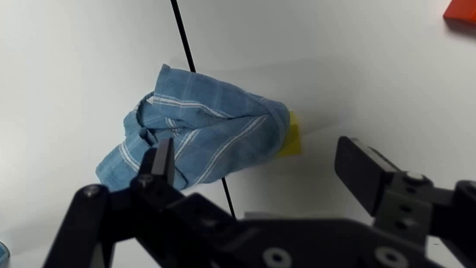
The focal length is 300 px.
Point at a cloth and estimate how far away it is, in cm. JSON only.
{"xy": [221, 133], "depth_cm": 43.3}
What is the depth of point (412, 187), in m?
0.110
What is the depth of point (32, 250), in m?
0.683
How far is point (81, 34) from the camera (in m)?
0.478
